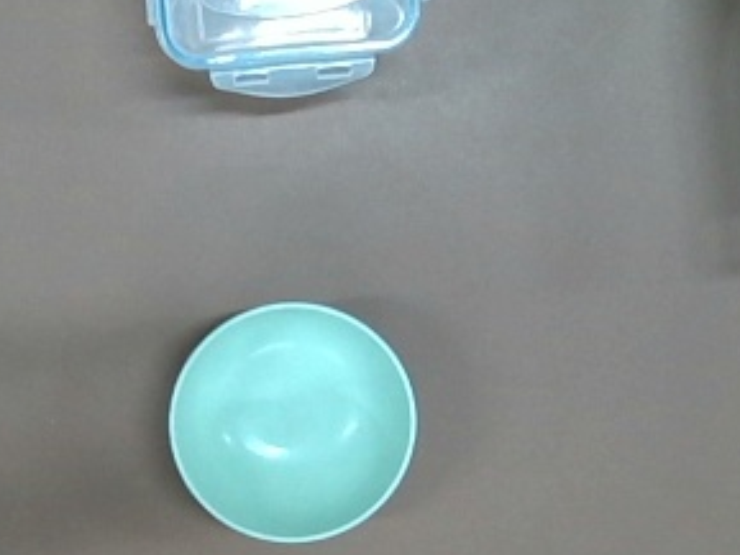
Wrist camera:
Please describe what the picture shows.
The picture shows an empty light green bowl on a plain grey-brown surface, with part of a clear, blue-edged container with a clip at the top edge.
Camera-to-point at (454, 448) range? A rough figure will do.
60 cm.
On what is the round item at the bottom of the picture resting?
A plain grey-brown surface.
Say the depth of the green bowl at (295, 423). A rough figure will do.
59 cm.
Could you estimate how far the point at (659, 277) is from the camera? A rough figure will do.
61 cm.
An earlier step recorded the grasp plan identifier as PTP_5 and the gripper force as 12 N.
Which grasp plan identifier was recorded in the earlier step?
PTP_5
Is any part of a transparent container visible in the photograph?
Yes, it is.
